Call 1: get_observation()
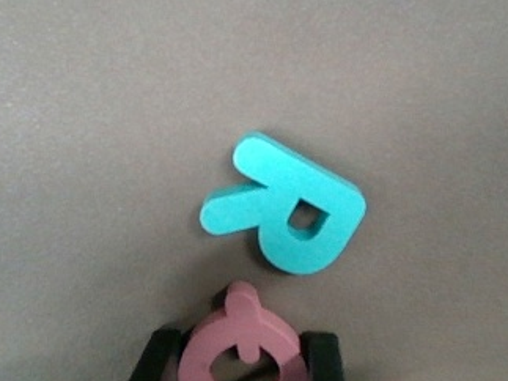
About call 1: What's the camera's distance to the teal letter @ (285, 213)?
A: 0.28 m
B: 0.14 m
B

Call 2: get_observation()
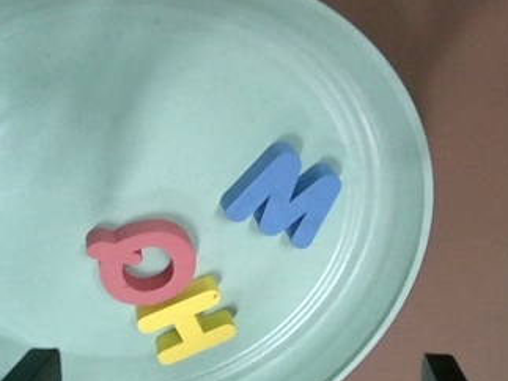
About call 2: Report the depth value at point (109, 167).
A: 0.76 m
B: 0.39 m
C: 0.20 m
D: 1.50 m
C

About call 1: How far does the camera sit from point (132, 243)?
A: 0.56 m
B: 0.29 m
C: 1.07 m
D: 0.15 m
D

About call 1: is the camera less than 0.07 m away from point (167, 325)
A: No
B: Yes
A

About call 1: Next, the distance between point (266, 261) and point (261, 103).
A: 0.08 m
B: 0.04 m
B

